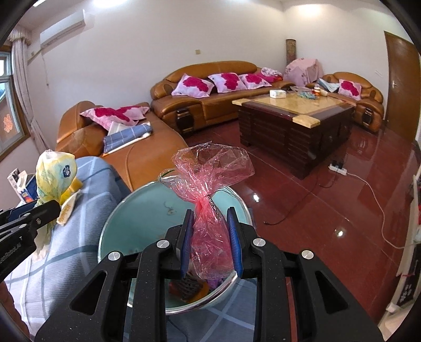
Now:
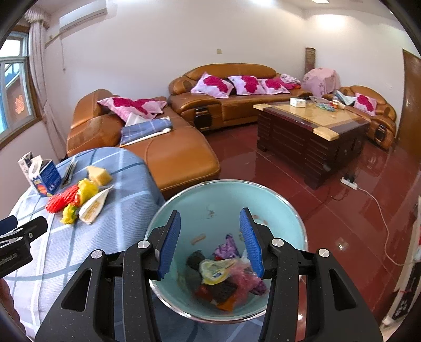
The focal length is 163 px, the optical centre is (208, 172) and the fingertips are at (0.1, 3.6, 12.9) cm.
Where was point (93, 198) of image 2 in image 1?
[65, 202]
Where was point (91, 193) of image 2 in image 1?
[65, 199]
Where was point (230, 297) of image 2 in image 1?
[196, 293]
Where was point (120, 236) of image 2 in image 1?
[82, 232]
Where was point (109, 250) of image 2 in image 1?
[73, 245]
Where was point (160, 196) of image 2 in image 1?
[123, 196]
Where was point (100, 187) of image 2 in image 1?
[73, 193]
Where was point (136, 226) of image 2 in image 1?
[94, 223]
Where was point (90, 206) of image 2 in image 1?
[63, 210]
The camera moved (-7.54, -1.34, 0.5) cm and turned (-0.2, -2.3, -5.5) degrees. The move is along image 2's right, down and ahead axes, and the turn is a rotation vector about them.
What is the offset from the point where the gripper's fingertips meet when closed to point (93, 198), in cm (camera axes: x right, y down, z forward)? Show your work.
Match in image 1: (65, 202)
Lens distortion: too large to triangulate
Depth by eye ≈ 22.3 cm
Right of the camera ≈ -19.3 cm
Down from the camera ≈ 4.4 cm
Offset = (right, down, depth) − fingertips = (-19.3, 4.4, 22.3) − (0.1, 3.6, 12.9) = (-19.4, 0.8, 9.4) cm
If I closed now, would that point be between the fingertips? no
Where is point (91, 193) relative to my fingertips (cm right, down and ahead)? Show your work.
Match in image 1: (65, 199)
Lens distortion: too large to triangulate
Depth by eye ≈ 24.1 cm
Right of the camera ≈ -21.4 cm
Down from the camera ≈ 3.9 cm
Offset = (right, down, depth) − fingertips = (-21.4, 3.9, 24.1) − (0.1, 3.6, 12.9) = (-21.5, 0.3, 11.2) cm
If I closed now, would that point be between the fingertips? no
